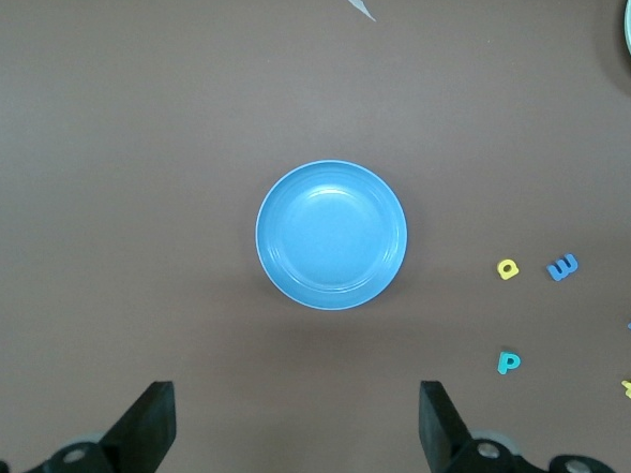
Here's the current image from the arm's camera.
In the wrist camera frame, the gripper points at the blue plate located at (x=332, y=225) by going up.
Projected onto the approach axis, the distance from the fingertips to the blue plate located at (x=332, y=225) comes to 40.1 cm.
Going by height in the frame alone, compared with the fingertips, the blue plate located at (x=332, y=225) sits higher.
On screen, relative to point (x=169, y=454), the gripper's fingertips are higher.
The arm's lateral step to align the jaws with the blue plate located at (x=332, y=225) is 2.0 cm right.
